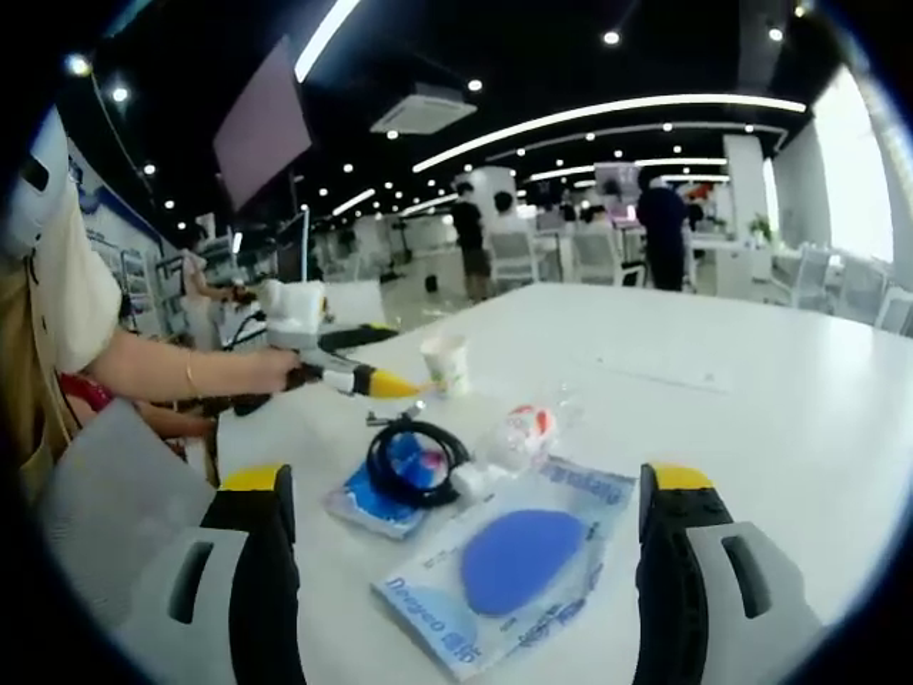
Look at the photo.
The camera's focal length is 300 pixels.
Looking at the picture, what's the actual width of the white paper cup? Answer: ~57 mm
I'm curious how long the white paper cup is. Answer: ~96 mm
